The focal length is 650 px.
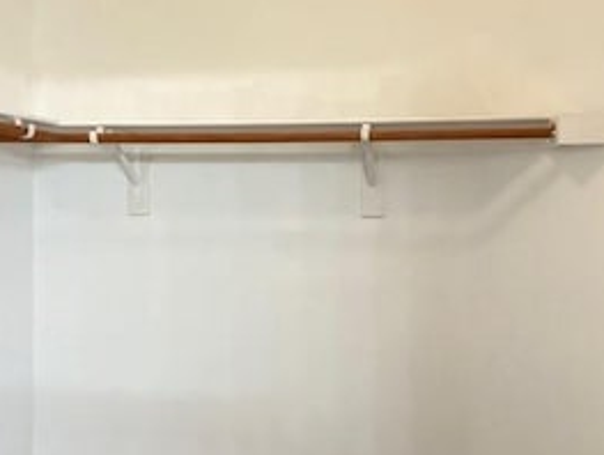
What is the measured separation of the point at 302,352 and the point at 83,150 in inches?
39.0

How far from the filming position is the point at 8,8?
2101mm

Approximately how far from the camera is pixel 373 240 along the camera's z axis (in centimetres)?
207

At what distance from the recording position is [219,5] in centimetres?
211

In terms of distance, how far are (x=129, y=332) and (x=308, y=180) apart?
2.58 feet

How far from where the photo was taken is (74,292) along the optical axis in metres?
2.25

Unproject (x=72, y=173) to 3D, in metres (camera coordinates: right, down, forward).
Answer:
(-0.77, -0.19, 2.23)

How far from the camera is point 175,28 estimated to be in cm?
214

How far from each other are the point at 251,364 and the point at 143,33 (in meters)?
1.15

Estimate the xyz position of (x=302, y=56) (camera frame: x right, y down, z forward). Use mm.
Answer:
(3, -550, 2071)

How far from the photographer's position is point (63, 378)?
227 centimetres

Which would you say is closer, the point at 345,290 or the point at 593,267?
the point at 593,267

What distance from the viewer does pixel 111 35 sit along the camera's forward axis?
2.18 m

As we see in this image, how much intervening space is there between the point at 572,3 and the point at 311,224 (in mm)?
992

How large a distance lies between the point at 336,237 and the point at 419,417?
62 centimetres

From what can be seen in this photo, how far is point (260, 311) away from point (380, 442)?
0.56m

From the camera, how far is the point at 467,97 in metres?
1.97

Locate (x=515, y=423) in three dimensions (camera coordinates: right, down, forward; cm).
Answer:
(62, 57, 191)

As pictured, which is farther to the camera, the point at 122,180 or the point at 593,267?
the point at 122,180

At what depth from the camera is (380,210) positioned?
2.05 meters

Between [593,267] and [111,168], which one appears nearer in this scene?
[593,267]
